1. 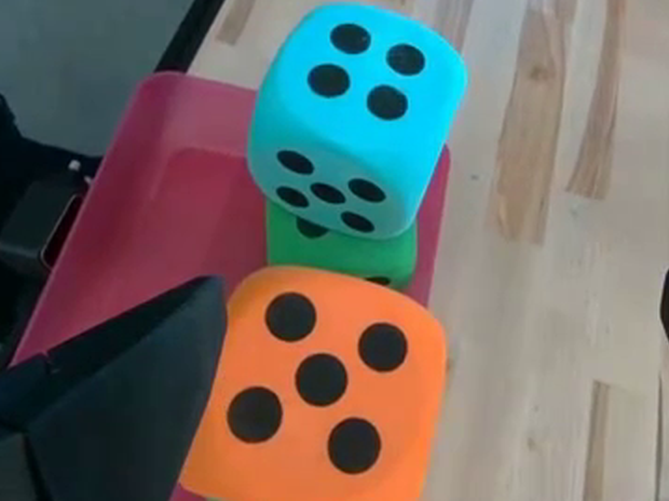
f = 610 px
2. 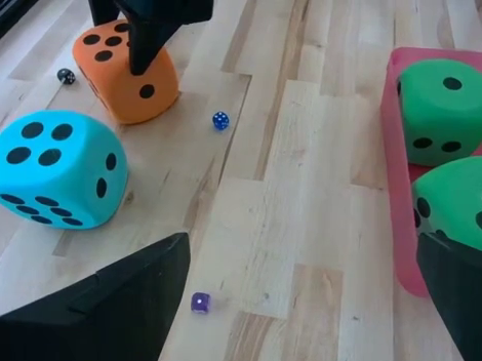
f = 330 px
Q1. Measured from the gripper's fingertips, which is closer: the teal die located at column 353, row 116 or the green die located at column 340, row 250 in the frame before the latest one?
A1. The teal die.

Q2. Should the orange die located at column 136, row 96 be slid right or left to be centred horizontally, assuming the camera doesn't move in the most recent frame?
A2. Right.

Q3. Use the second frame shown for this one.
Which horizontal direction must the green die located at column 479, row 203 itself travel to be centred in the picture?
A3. Left.

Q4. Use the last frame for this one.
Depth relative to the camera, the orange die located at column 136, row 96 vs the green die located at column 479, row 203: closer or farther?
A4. Farther.

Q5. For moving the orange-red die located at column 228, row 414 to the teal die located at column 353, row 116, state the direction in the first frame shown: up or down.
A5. Up.

